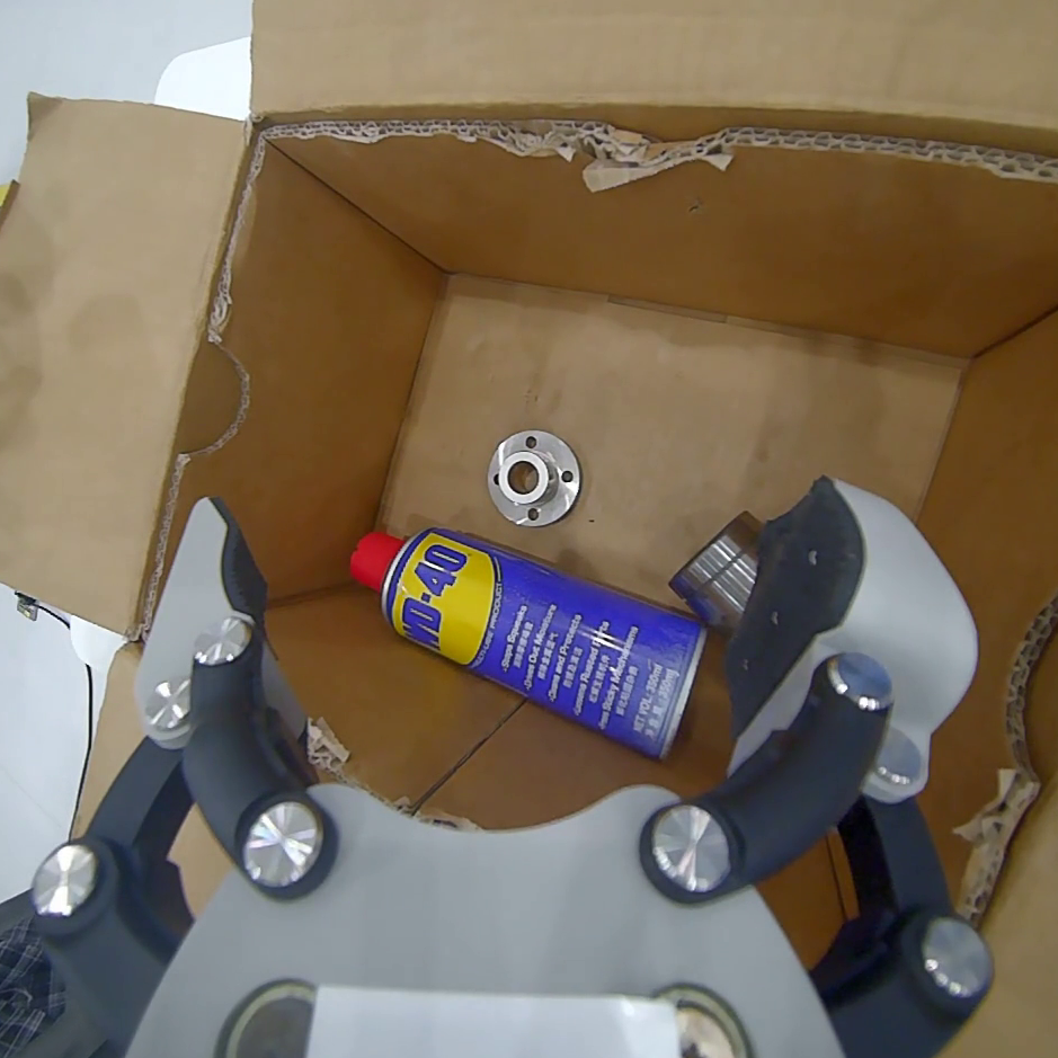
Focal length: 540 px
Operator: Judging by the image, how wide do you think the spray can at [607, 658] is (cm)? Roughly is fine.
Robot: I'd put it at 6 cm.
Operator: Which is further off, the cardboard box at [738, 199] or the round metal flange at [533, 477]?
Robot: The round metal flange, it's more distant.
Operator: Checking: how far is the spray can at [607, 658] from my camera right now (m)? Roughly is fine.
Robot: That's 0.24 m.
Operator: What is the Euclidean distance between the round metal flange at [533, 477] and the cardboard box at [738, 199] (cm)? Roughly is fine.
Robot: Somewhere around 19 cm.
